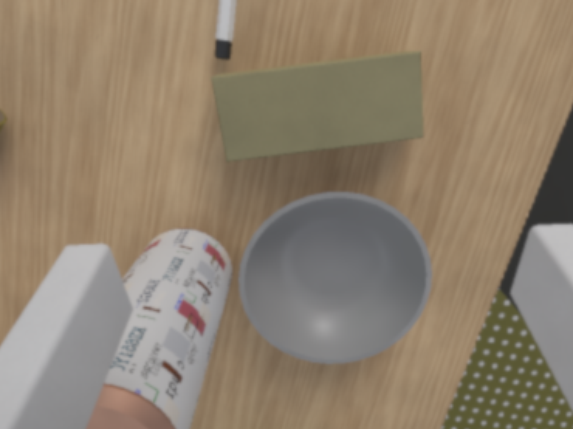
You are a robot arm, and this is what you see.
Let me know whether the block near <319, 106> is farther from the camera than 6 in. Yep.
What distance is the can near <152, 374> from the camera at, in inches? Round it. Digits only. 6
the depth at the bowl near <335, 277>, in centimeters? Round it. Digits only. 27
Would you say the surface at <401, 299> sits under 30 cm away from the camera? Yep.
